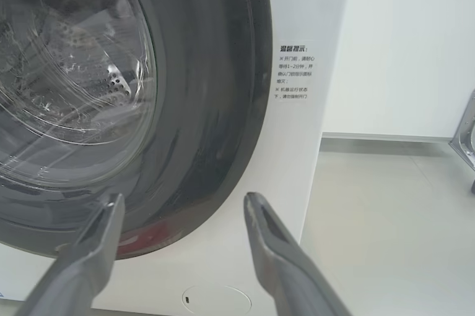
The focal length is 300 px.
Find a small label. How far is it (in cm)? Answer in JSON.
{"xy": [295, 57], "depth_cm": 27.2}
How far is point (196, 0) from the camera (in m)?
0.239
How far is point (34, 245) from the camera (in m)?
0.411
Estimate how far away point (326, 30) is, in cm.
25.7
